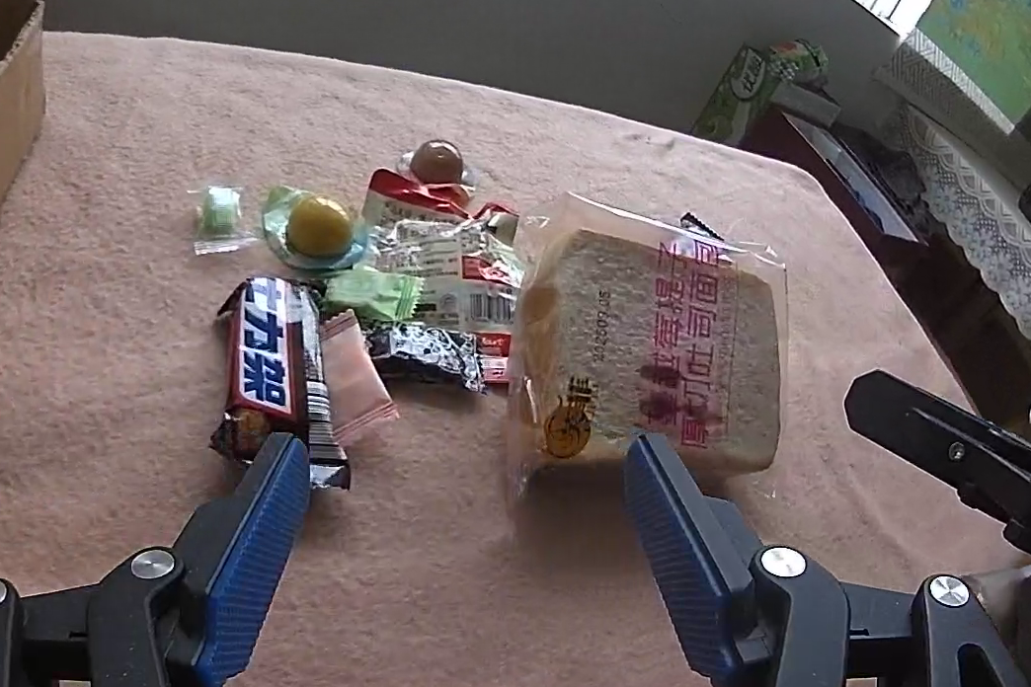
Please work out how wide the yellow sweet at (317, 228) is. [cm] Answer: About 2.7 cm
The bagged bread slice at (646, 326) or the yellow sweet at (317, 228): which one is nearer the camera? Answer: The bagged bread slice
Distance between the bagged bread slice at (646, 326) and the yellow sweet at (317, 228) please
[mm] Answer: About 128 mm
